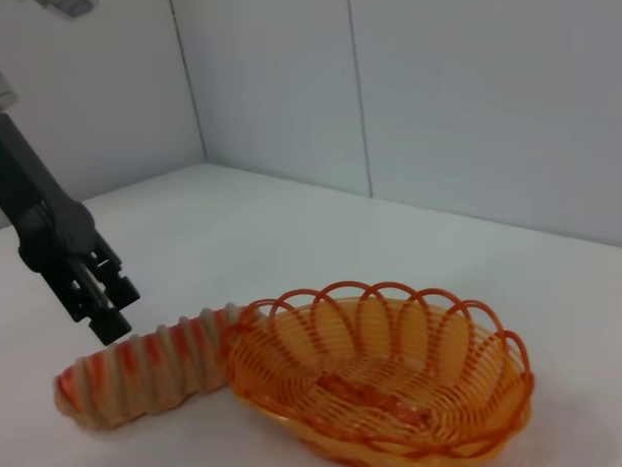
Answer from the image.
Q1. what is distance of the point at (452, 160) to the camera
A) 351 mm B) 620 mm
A1. B)

Q2. how far is it the point at (488, 365) to the basket located at (380, 388)
A) 68 mm B) 44 mm
A2. A)

Q3. If you measured straight from the point at (511, 357) to the point at (536, 59) with a ruler, what would you get?
A) 29 mm B) 285 mm C) 133 mm D) 62 mm
A3. B)

Q4. What is the depth value of the point at (236, 117)?
A) 2138 mm B) 1414 mm C) 3232 mm D) 935 mm
A4. D)

Q5. How far is the point at (452, 160) away from the point at (236, 117)?
A) 418 mm B) 654 mm C) 267 mm D) 171 mm
A5. A)

Q6. How far back from the lens is the basket located at (380, 388)?
A) 655 mm B) 373 mm
A6. B)

